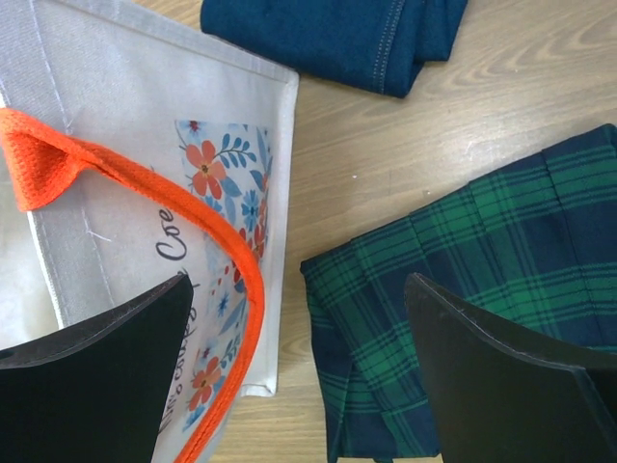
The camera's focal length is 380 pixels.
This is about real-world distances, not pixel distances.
<question>how far is it the spot at pixel (447,178) to the spot at pixel (527,404)</question>
<answer>Approximately 29.4 cm.</answer>
<question>depth of the spot at pixel (447,178)</question>
<answer>Approximately 33.6 cm.</answer>
<question>How far is the spot at pixel (221,112) from me, looking through this camera?</question>
<answer>Approximately 27.2 cm.</answer>
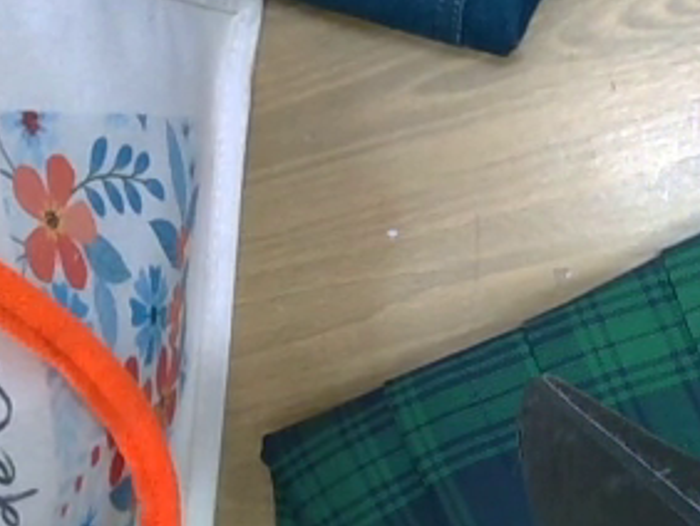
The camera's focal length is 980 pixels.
<question>how far is it the spot at pixel (614,70) to the spot at pixel (331,150)</question>
<answer>Approximately 11.4 cm.</answer>
<question>depth of the spot at pixel (520,122)</question>
<answer>Approximately 38.4 cm.</answer>
<question>How far is the spot at pixel (132,289) from me, looking through this camera?</question>
<answer>Approximately 31.8 cm.</answer>
